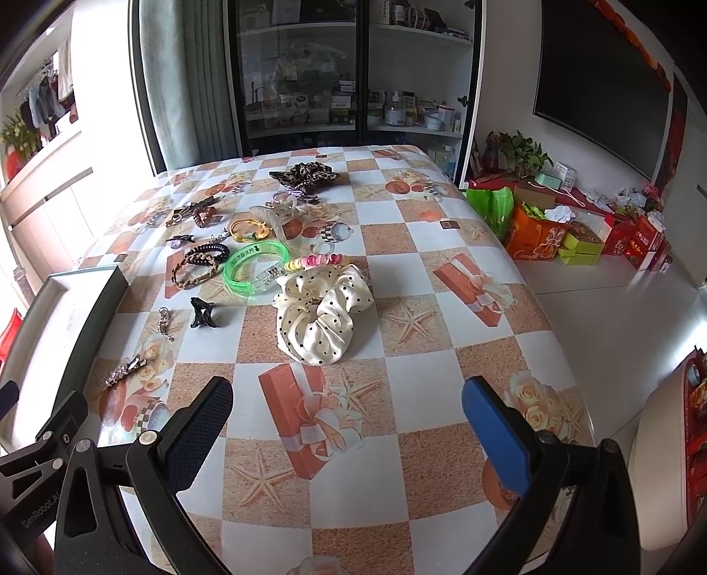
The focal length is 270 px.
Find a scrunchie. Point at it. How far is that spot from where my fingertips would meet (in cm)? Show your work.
Where the fingertips would meet: pixel (348, 377), depth ≈ 12.9 cm
Scrunchie: pixel (320, 342), depth ≈ 21.5 cm
Forward = object depth - fingertip depth = 21.5 - 12.9 = 8.6 cm
Right of the fingertips ≈ -2.2 cm
Down from the fingertips ≈ -0.5 cm
Total distance = √(forward² + right² + down²) = √(8.6² + (-2.2)² + (-0.5)²) = 8.9 cm
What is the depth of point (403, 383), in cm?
20.6
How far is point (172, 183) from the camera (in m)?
0.517
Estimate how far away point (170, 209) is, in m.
0.427
